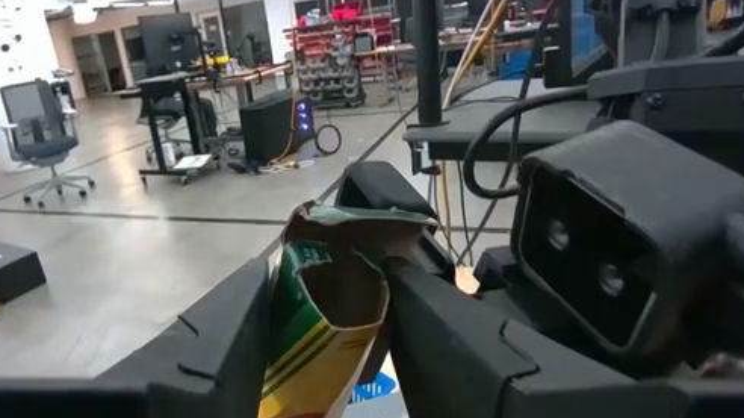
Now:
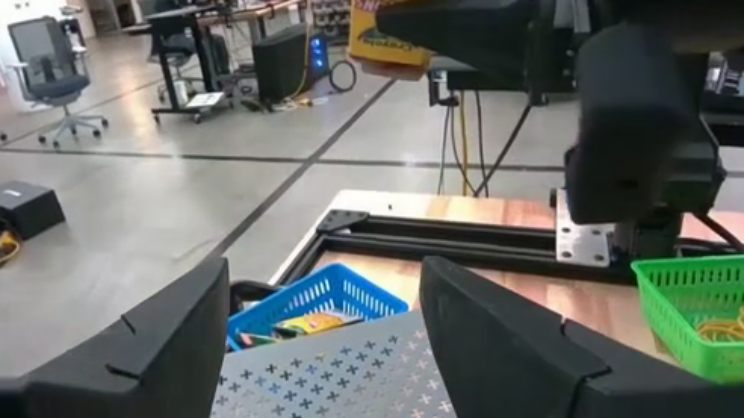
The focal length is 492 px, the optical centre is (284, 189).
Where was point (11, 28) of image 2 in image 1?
[2, 90]
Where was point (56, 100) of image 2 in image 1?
[44, 161]
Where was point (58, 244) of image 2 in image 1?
[37, 308]
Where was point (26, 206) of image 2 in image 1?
[6, 269]
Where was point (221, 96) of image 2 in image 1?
[208, 158]
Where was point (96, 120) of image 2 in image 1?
[82, 180]
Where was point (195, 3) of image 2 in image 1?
[185, 69]
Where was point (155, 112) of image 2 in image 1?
[142, 173]
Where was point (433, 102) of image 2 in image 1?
[416, 170]
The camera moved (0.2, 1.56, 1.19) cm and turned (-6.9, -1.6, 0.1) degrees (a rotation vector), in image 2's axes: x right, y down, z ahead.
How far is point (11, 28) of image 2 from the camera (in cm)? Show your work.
In image 1: (2, 90)
Lens distortion: small
Without the rotation = (2, 90) rotated by (6.9, 1.6, -0.1) degrees = (11, 29)
Disparity in y = 29 - 28 = 1 px, too small to triangulate
Depth by eye: about 451.8 cm
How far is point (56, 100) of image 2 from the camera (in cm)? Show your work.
In image 1: (44, 161)
Lens distortion: small
Without the rotation = (44, 161) rotated by (6.9, 1.6, -0.1) degrees = (57, 102)
Disparity in y = 102 - 100 = 2 px, too small to triangulate
Depth by eye: about 475.4 cm
